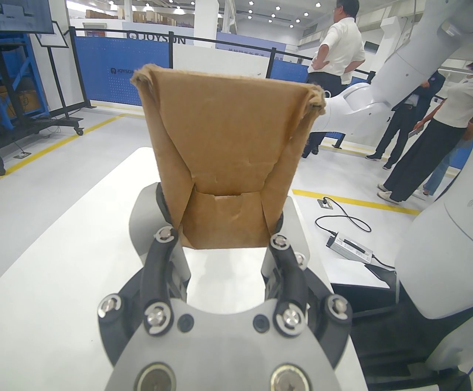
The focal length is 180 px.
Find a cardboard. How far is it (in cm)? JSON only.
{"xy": [229, 140], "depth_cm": 8.0}
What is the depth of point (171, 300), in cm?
6.4
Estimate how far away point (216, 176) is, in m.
0.09
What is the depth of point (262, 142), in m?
0.08
